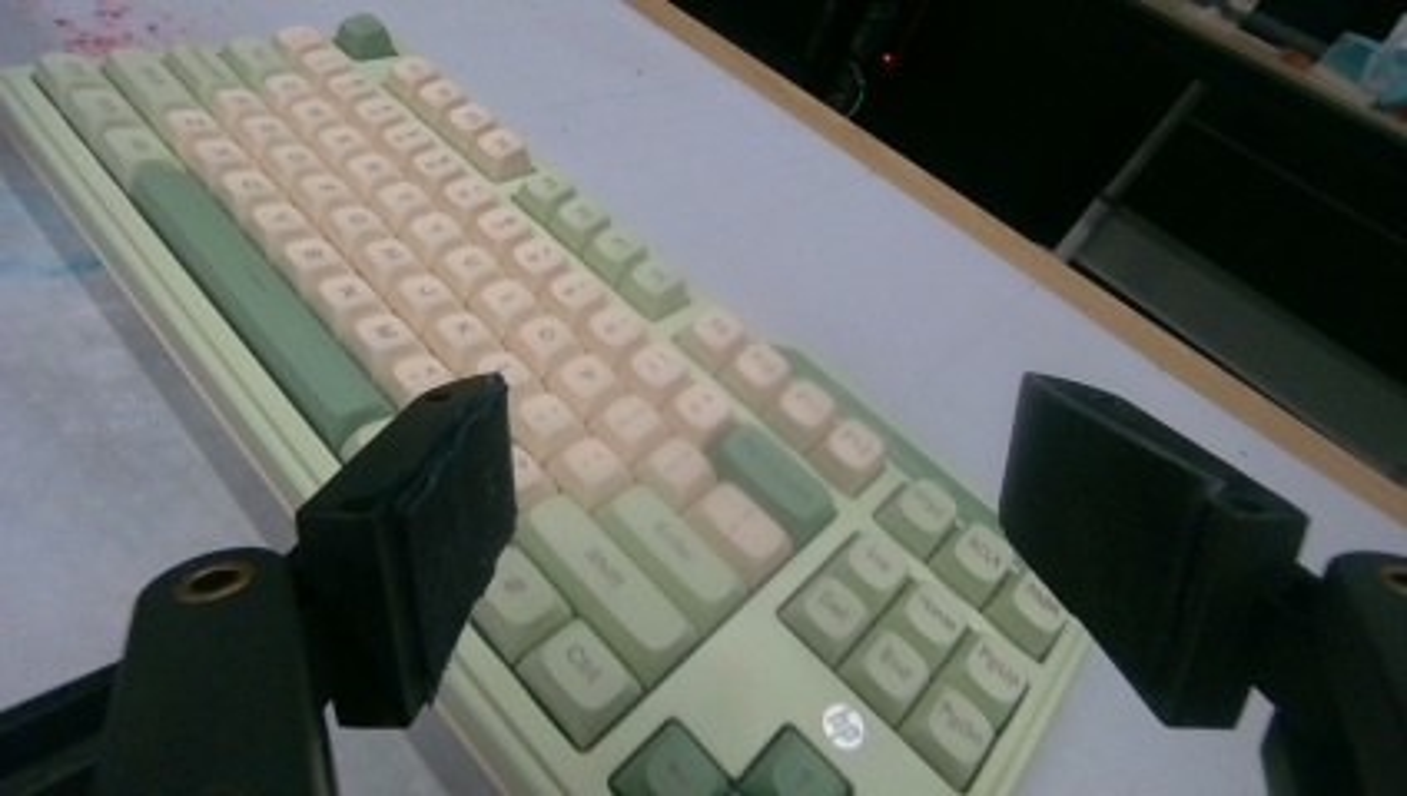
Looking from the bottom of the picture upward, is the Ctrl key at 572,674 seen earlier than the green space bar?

yes

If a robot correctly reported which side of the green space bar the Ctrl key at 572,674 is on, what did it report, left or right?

right

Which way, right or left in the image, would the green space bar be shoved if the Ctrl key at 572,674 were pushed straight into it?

left

